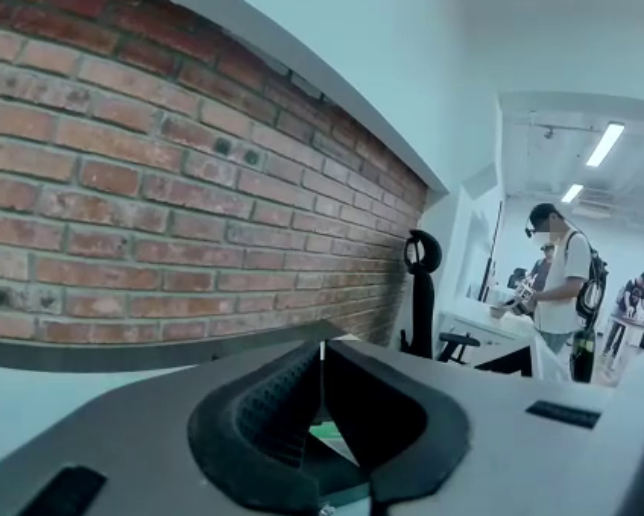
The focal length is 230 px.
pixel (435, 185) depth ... 1.058m
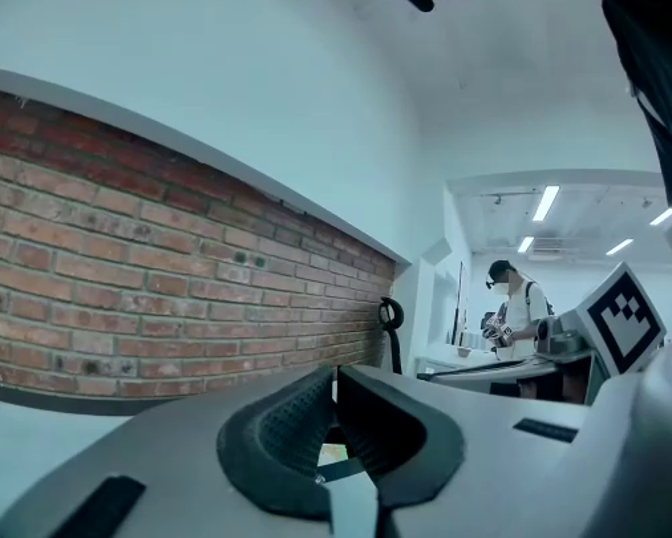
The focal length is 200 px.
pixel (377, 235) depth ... 0.962m
